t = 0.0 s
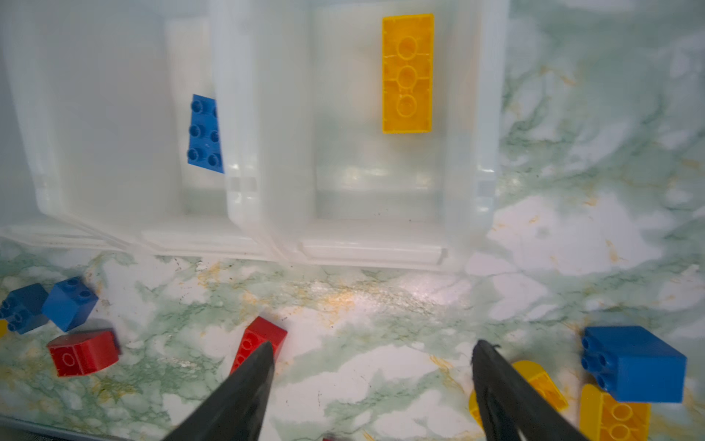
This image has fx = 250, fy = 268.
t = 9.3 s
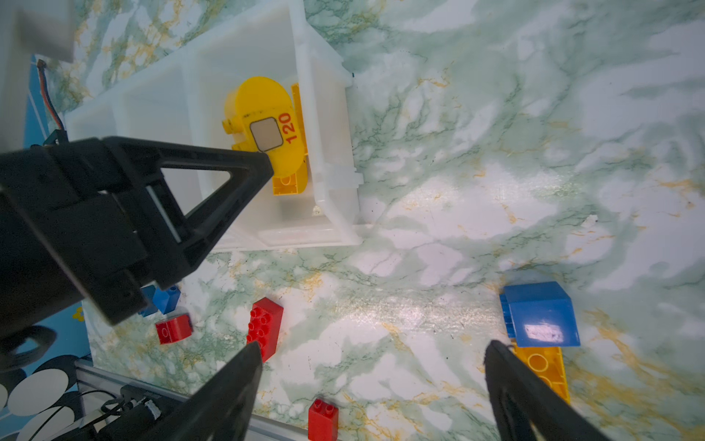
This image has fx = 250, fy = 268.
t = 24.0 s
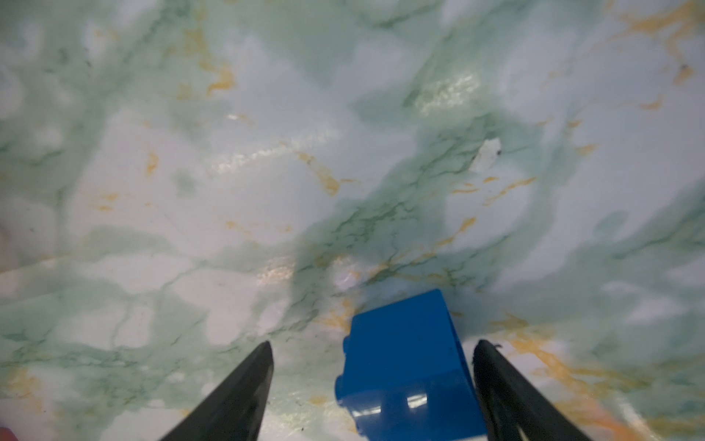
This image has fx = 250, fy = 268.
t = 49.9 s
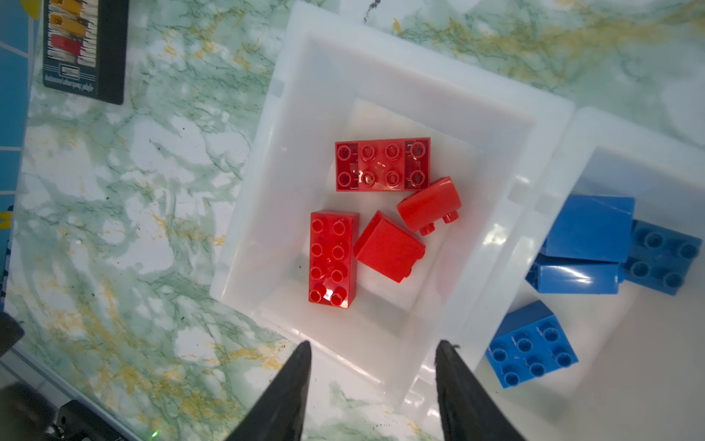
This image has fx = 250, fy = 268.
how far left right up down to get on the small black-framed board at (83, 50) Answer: 0.240 meters to the left, 0.109 meters up
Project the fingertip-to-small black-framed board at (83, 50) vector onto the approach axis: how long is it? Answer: 0.185 meters
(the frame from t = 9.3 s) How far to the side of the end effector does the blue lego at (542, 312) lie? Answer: 0.119 meters to the right
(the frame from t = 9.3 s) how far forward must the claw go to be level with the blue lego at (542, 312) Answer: 0.062 meters
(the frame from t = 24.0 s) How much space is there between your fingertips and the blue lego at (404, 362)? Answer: 0.023 meters
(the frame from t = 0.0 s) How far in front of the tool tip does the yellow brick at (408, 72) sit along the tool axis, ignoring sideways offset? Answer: 0.114 meters
